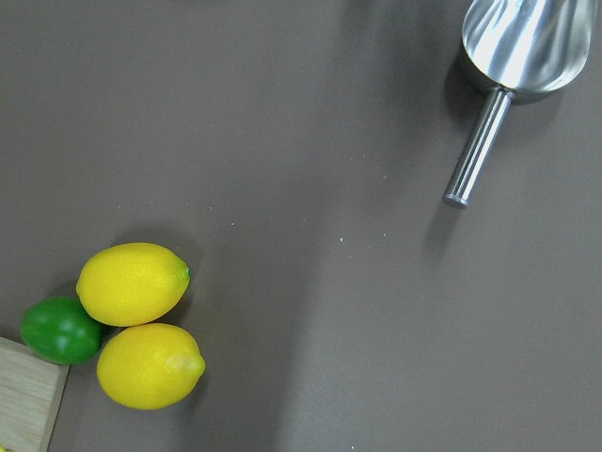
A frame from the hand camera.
Estimate depth: the spot at [104, 330]. Use millimeters. -> about 373 mm
Estimate the distance between the camera and the spot at [479, 25]. Use millimeters. -> about 341 mm
Camera distance of the spot at [63, 48], in millimeters? -> about 409 mm
